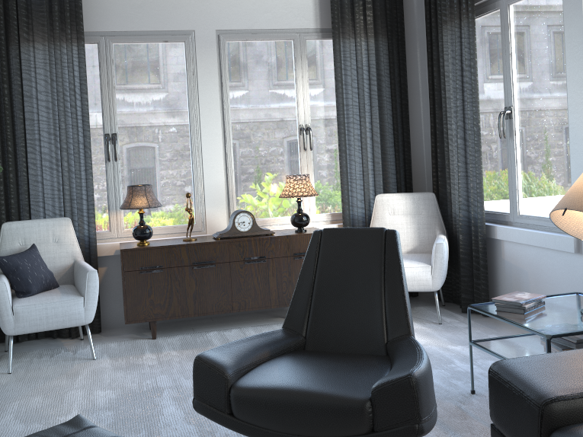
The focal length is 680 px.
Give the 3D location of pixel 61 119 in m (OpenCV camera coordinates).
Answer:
(-1.54, -0.66, 4.42)

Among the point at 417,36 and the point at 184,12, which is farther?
the point at 417,36

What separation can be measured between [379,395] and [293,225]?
8.49ft

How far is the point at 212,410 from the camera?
7.86 ft

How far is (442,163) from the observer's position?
493 centimetres

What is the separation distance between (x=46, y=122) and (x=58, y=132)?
9cm

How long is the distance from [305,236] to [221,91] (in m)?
1.24

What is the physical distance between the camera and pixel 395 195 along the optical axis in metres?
4.95

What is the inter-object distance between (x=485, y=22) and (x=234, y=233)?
2203 mm

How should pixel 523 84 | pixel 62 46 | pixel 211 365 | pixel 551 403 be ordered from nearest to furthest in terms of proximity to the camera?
1. pixel 551 403
2. pixel 211 365
3. pixel 523 84
4. pixel 62 46

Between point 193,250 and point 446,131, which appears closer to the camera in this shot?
point 193,250

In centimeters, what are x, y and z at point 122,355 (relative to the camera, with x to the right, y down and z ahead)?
(-102, 82, 407)

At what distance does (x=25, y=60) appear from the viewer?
4.37m

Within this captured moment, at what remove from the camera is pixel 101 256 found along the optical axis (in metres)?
4.65

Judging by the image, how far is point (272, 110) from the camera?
4.98 metres

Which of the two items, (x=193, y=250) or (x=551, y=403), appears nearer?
(x=551, y=403)

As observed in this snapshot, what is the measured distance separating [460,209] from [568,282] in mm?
954

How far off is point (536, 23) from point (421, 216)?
1.54m

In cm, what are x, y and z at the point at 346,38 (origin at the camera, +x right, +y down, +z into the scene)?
(40, -133, 492)

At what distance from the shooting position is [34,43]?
4364mm

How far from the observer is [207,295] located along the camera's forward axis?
14.6 ft

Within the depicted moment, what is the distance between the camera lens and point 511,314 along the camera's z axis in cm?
296

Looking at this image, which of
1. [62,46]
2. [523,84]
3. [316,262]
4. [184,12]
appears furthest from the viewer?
[184,12]
